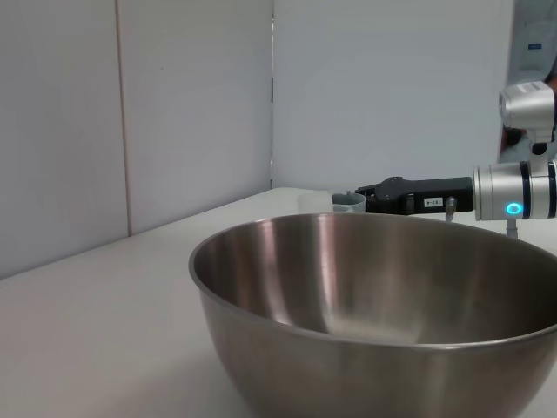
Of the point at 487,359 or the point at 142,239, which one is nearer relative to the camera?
the point at 487,359

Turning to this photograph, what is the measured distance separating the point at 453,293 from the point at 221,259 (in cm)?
16.3

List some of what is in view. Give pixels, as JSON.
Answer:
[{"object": "cup", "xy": [348, 201]}]

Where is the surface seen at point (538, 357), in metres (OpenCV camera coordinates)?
(0.115, 0.063, 0.232)

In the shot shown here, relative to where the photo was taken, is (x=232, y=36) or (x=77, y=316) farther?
(x=232, y=36)

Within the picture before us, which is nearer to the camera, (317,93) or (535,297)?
(535,297)

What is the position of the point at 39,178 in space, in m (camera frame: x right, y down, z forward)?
(-0.240, -0.034, 0.551)

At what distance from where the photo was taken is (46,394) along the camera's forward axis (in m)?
0.335

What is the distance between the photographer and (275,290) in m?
0.397

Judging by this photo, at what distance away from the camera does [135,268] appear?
1.836ft

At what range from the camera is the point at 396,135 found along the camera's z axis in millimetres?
887

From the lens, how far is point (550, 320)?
0.969 ft

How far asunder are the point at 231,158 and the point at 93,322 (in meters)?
0.476

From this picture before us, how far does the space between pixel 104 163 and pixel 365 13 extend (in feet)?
1.650

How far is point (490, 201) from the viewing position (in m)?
0.543

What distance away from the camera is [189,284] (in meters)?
0.519

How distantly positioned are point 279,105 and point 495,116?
365mm

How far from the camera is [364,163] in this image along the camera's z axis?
36.27 inches
